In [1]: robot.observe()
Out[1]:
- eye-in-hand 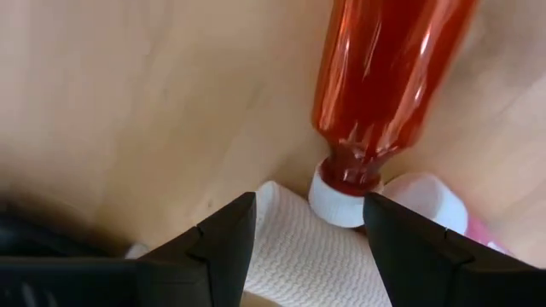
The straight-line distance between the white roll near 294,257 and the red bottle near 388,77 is 8.1 centimetres.
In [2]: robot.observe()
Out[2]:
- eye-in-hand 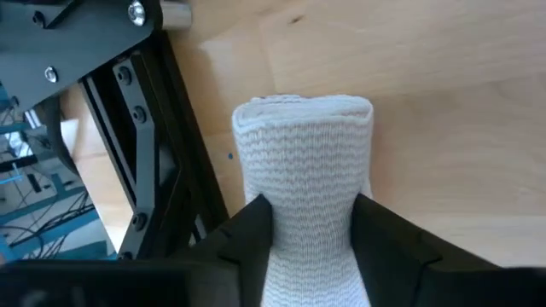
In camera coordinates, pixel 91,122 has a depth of 21.6 centimetres.
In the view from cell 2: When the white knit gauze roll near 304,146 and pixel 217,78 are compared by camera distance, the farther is pixel 217,78.
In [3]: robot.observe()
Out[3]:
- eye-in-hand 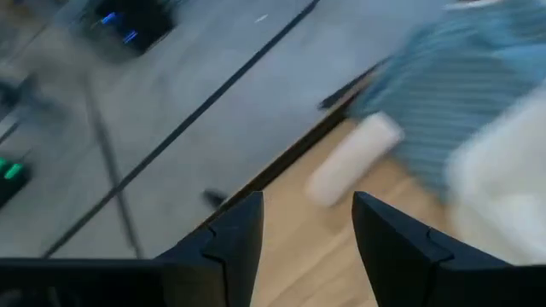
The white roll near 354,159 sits 44.4 centimetres from the camera.
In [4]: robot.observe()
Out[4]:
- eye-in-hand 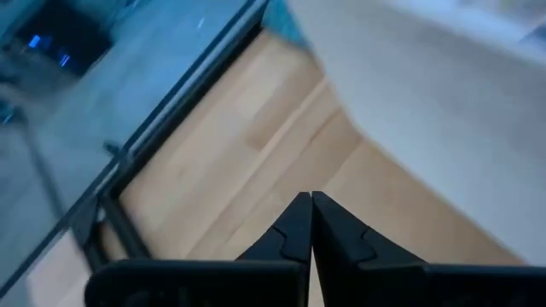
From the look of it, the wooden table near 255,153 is 35.0 centimetres from the camera.
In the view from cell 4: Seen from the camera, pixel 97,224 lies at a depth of 40.0 centimetres.
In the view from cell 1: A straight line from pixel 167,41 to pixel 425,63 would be 9.7 centimetres long.
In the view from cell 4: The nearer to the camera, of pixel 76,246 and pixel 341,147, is pixel 341,147.
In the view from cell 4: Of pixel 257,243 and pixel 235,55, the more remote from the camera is pixel 235,55.
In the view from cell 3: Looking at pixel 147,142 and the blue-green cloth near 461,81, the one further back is pixel 147,142.
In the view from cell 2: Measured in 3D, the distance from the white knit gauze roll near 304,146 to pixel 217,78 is 7.3 centimetres.
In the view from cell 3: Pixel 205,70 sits 221.6 centimetres from the camera.
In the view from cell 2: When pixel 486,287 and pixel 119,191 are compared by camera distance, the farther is pixel 119,191.
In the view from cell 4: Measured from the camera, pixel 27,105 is 272.1 centimetres away.
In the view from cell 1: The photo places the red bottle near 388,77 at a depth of 9.1 centimetres.
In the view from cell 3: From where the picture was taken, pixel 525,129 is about 35.0 centimetres away.
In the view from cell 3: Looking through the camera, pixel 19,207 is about 265.0 centimetres away.
